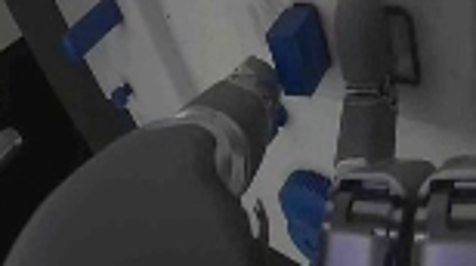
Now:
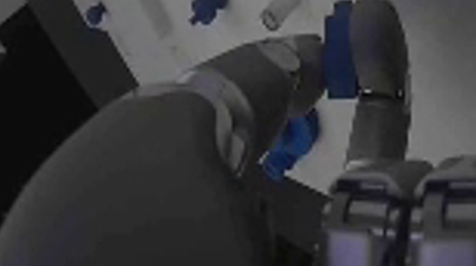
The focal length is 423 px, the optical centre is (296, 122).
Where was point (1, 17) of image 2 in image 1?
out of view
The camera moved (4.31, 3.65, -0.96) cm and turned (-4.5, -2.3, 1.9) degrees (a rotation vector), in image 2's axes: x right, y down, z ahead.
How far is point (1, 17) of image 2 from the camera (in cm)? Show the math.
In image 1: out of view, so can't triangulate
Estimated depth ≈ 134.6 cm
